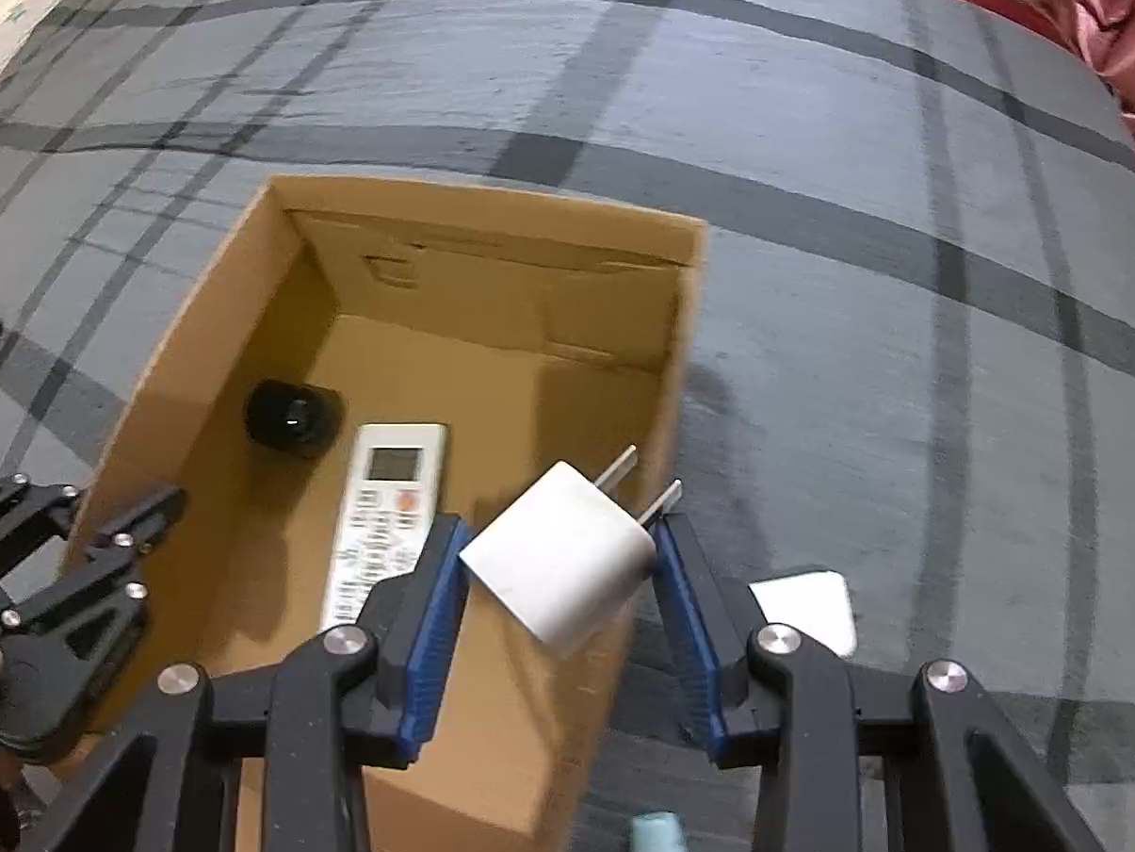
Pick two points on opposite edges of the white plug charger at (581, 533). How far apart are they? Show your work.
Actual size ≈ 2.9 cm
Edges: (533, 484), (636, 590)
Size in pixels = √((636 - 533)² + (590 - 484)²) = 148 px
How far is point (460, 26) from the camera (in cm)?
50.9
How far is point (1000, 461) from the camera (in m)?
0.27
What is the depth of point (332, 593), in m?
0.24
